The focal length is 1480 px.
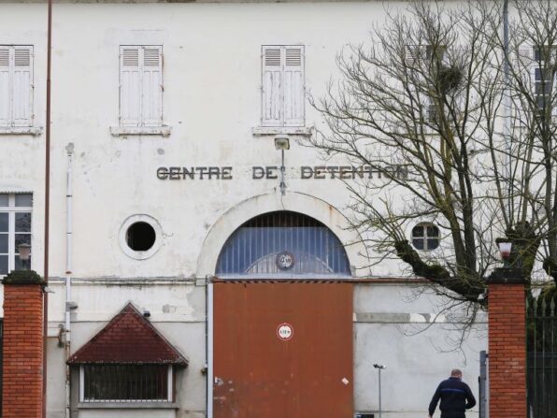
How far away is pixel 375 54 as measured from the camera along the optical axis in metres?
30.3

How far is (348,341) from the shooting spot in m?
31.8

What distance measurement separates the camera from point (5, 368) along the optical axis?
76.5 feet

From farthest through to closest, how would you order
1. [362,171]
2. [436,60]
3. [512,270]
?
1. [362,171]
2. [436,60]
3. [512,270]

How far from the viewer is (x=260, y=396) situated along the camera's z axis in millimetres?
31704

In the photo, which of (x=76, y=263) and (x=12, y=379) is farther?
(x=76, y=263)

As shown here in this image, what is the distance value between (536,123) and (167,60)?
32.3 ft

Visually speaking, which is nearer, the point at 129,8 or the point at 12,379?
the point at 12,379

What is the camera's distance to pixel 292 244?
32.6 meters

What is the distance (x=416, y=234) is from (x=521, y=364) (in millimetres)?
9681

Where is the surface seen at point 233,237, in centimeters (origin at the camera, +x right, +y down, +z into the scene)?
(-100, 62, 3250)

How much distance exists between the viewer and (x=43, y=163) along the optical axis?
32293 mm

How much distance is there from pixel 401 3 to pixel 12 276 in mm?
12280

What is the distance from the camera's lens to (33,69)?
32.3m

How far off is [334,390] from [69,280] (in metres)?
6.18

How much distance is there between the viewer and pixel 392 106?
27.1 metres

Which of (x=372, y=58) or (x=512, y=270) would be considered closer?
(x=512, y=270)

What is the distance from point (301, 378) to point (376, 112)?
6.02 metres

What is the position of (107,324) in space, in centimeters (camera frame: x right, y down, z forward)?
(-366, 247, 3168)

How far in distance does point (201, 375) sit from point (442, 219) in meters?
6.22

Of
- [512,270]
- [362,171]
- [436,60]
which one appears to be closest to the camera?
[512,270]

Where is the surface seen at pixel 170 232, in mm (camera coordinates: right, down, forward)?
(-2356, 510, 32224)

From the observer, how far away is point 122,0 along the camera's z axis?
106 ft
